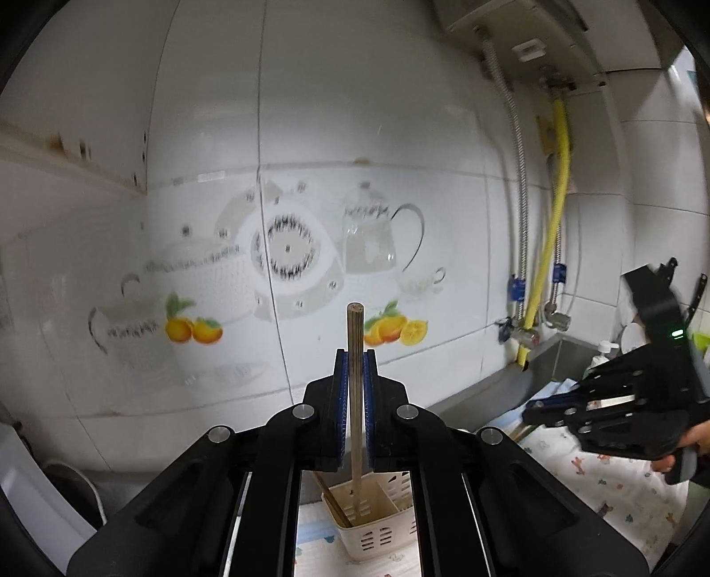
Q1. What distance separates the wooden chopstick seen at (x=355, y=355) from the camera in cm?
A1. around 11.2 cm

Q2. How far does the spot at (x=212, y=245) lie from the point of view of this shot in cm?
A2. around 24.4 cm

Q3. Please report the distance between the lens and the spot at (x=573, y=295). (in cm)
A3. around 52.1 cm

